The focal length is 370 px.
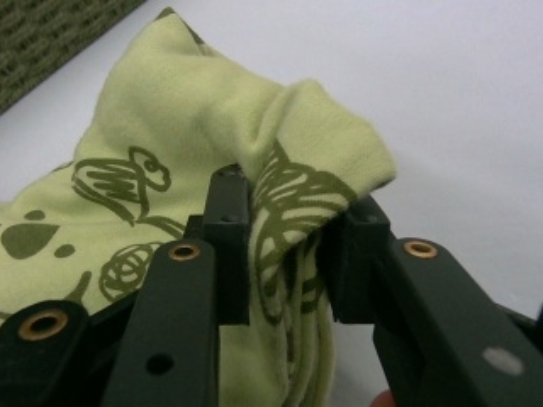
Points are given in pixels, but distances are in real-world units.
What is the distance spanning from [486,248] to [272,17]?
206mm

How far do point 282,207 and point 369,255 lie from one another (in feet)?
0.071

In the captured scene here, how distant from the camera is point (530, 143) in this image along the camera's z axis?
0.481 feet

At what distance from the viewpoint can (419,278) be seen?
0.068 meters

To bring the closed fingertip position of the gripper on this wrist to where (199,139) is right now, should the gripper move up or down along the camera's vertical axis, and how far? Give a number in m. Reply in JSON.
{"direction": "up", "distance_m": 0.028}

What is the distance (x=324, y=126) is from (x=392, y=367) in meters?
0.057

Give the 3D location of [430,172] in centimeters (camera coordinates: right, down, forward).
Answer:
(6.2, -1.2, 14.9)

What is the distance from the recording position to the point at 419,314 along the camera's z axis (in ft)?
0.202

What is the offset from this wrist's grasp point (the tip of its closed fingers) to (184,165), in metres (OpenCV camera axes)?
(-0.036, -0.021, 0.025)

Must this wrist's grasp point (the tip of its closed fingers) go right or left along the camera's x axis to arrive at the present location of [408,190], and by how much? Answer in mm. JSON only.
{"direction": "right", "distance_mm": 49}

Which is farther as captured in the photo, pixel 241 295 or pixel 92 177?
pixel 92 177

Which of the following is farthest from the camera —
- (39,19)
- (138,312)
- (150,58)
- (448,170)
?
(39,19)

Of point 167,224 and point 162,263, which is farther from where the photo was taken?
point 167,224

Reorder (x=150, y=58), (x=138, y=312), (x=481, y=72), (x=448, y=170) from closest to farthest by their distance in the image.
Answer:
(x=138, y=312)
(x=150, y=58)
(x=448, y=170)
(x=481, y=72)

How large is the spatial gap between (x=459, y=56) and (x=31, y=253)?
0.707ft

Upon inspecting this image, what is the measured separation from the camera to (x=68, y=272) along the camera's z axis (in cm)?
13.7

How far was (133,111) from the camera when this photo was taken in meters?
0.132

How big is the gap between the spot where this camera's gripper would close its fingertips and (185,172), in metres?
0.048

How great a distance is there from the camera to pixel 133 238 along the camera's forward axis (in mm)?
147

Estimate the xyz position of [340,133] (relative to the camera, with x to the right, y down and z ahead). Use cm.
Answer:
(1.7, -1.7, 9.2)

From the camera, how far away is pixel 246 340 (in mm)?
88

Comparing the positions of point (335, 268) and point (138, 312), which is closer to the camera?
point (138, 312)

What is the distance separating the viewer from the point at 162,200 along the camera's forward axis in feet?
0.502

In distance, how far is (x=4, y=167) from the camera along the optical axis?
233 mm

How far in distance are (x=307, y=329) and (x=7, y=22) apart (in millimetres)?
304

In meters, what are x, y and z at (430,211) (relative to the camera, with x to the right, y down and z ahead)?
(0.058, 0.003, 0.139)

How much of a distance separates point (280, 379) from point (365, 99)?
0.139 metres
